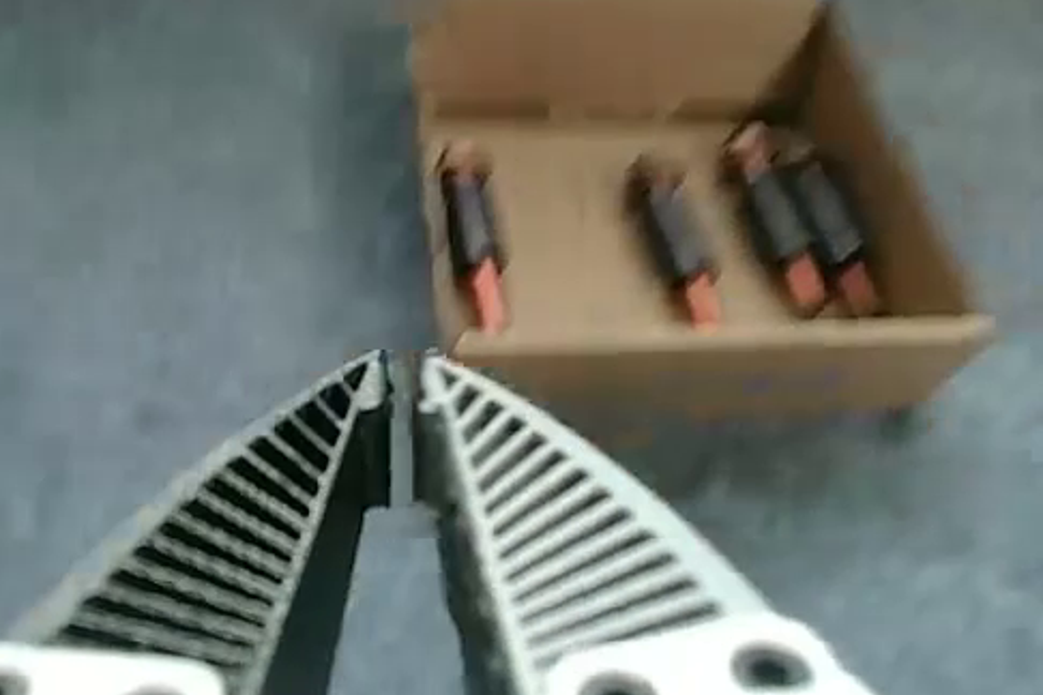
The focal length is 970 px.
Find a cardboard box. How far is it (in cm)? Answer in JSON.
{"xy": [571, 78], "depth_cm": 35.9}
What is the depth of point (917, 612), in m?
0.270
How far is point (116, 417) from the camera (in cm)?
29.2
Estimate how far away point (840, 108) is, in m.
0.341
